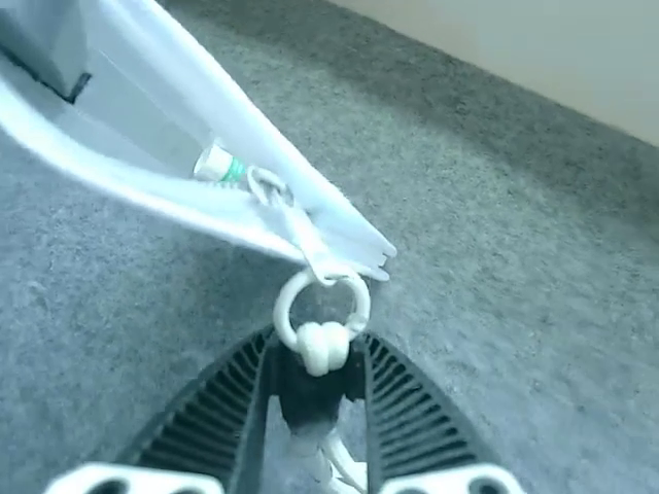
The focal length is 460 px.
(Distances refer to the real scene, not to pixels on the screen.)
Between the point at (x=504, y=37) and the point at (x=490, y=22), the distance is 1.8 cm.
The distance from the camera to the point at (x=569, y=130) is 39.2 cm.
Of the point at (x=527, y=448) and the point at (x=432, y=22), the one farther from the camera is the point at (x=432, y=22).
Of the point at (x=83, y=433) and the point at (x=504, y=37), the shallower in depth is the point at (x=83, y=433).
